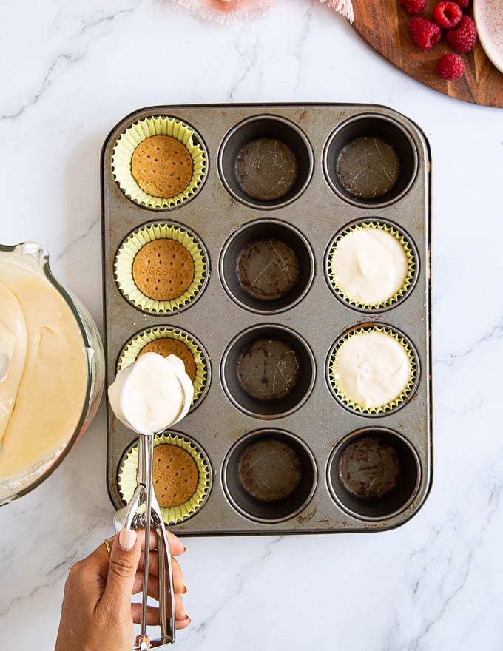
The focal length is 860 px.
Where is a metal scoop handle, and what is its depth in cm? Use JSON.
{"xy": [163, 547], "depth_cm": 62.0}
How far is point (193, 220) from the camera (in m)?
0.667
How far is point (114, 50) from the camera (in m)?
0.707
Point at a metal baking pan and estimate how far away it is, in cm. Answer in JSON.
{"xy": [282, 316], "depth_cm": 67.0}
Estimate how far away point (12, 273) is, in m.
0.625
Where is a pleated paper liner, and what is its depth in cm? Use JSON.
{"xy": [142, 135], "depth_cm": 67.9}
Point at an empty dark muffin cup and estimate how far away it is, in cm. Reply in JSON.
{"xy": [269, 476], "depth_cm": 70.5}
